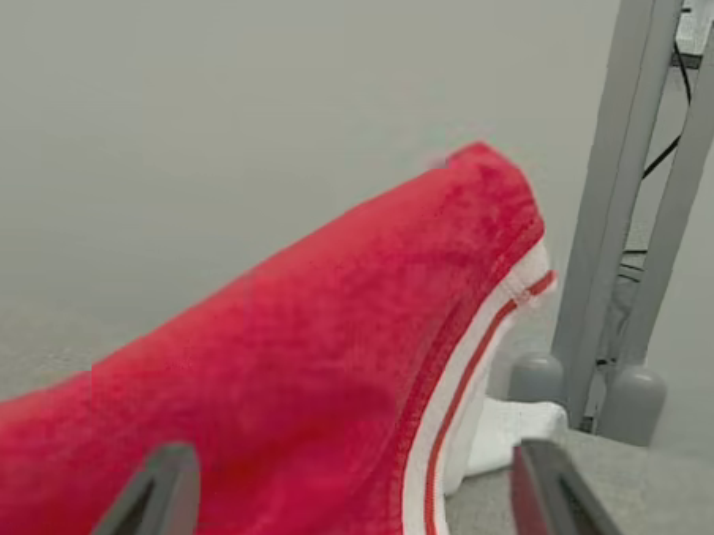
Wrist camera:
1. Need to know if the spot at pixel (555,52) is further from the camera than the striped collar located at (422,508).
Yes.
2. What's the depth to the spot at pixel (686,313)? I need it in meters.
0.541 m.
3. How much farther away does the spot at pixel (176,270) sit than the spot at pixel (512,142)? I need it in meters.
0.127 m.
